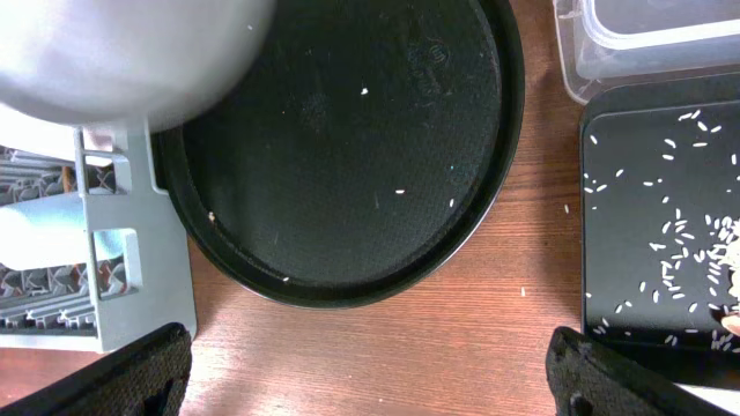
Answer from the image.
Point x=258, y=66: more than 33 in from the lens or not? no
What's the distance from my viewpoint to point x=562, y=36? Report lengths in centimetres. Maybe 27.7 cm.
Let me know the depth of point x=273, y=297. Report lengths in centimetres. About 36.1 cm.
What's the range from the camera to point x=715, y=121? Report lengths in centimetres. Somewhere near 24.8 cm.
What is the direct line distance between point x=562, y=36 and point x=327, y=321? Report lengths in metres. approx 0.312 m
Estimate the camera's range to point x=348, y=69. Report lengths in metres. Looks like 0.341 m.
